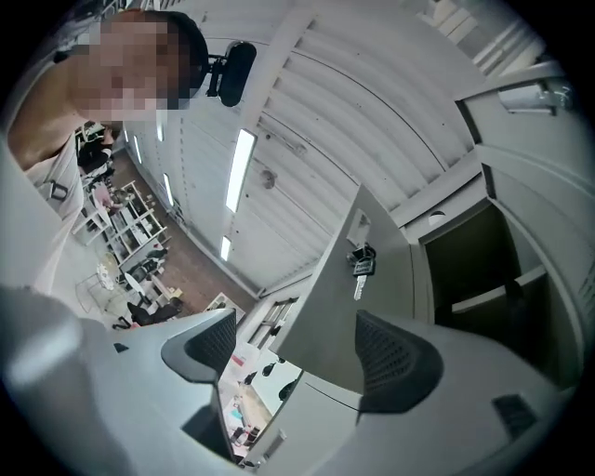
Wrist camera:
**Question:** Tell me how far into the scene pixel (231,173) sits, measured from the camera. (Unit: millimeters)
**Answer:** Maybe 1560 millimeters.

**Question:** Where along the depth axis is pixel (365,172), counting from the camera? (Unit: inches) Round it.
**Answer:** That's 46 inches.

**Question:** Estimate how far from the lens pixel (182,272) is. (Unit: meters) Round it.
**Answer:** The camera is 3.78 meters from pixel (182,272).

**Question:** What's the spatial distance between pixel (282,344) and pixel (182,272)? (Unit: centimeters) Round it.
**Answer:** I get 515 centimeters.

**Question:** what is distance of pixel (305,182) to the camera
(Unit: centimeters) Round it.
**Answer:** Depth: 157 centimeters.

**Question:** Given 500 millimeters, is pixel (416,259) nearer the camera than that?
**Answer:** Yes

